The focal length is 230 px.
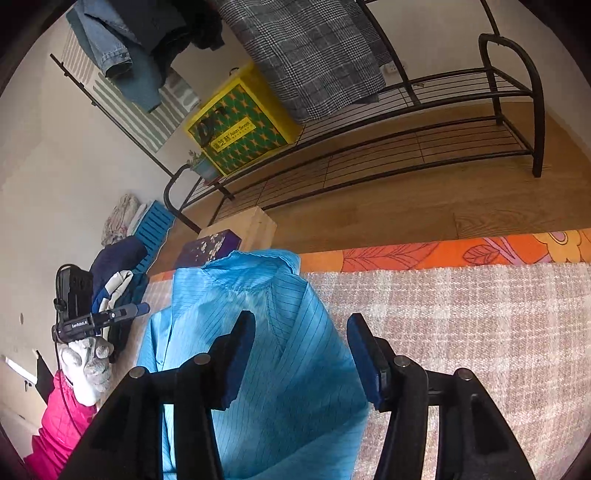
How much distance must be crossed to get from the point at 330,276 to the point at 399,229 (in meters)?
0.440

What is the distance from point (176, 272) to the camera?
28.0 centimetres

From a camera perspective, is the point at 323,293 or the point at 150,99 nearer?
the point at 323,293

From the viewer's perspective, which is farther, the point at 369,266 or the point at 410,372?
the point at 369,266

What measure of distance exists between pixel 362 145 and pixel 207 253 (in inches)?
27.27

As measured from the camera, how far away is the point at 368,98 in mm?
403

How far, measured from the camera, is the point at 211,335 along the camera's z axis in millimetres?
210

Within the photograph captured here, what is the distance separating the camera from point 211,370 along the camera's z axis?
0.073 m

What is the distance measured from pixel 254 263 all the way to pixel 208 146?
652 millimetres

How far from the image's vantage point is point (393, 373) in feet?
0.231

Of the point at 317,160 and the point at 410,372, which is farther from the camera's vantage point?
the point at 317,160

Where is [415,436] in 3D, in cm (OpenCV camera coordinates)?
(3.1, 4.8, 4.0)

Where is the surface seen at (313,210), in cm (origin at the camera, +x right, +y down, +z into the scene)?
(5.5, -16.8, 79.9)

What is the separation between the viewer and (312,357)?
0.141 meters

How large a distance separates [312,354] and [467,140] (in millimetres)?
799

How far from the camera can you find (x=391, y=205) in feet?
1.995

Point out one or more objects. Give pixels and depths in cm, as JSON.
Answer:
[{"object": "garment", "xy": [277, 369], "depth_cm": 14.5}]

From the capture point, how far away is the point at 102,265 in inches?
17.03
